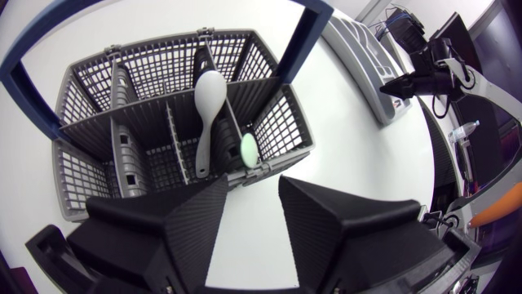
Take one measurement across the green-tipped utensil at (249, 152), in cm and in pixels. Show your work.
Actual size ≈ 2.3 cm
Edge pixels: (249, 133), (249, 167)
Size in pixels = 167 − 133 = 34 px
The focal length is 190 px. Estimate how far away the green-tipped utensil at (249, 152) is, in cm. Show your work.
Distance = focal length × actual size / size in pixels = 190 × 2.3 / 34 = 12.9 cm
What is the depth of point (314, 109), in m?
0.331
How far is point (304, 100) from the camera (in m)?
0.331
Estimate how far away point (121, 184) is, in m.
0.103
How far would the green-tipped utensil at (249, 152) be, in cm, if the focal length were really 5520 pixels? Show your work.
Distance = focal length × actual size / size in pixels = 5520 × 2.3 / 34 = 373.4 cm
